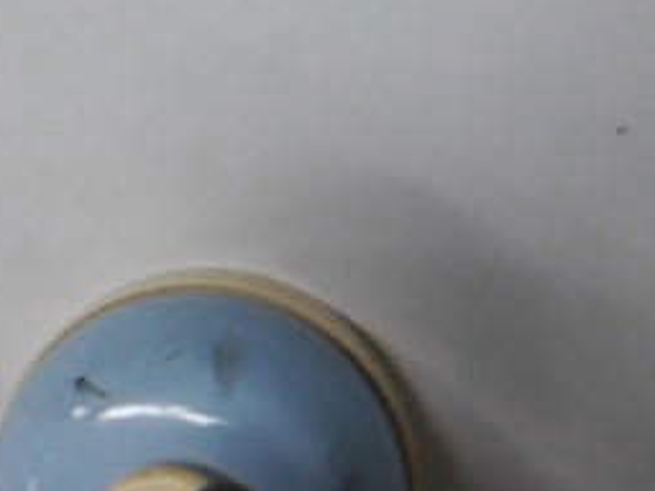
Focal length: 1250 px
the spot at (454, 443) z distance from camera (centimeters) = 17
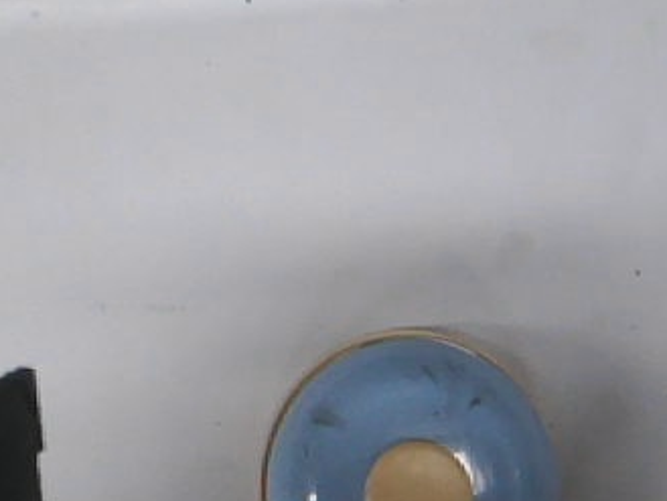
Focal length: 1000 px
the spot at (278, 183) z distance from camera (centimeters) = 23
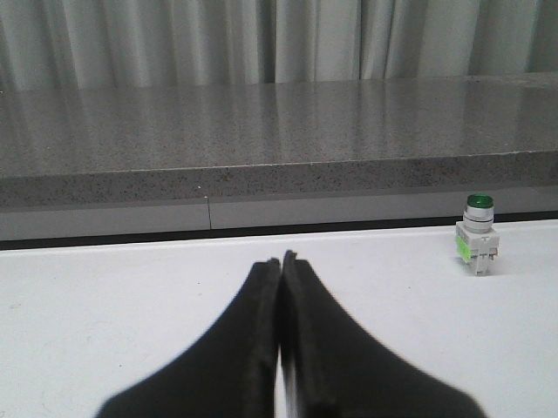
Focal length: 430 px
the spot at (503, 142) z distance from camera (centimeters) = 54
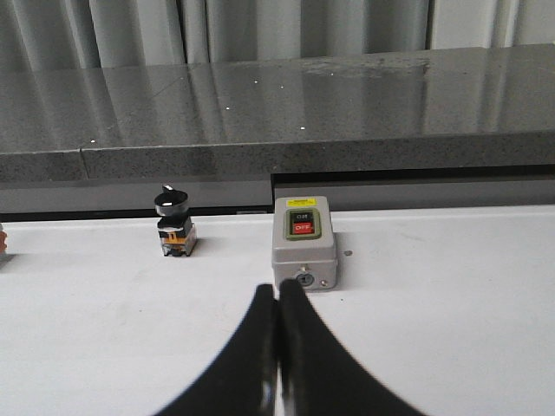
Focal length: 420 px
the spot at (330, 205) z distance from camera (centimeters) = 51
